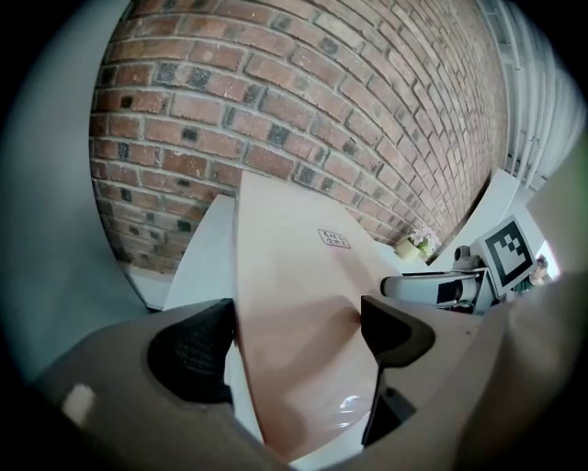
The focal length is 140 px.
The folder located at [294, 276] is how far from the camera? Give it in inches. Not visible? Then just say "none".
4.0 inches
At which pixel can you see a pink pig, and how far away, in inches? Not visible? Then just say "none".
none
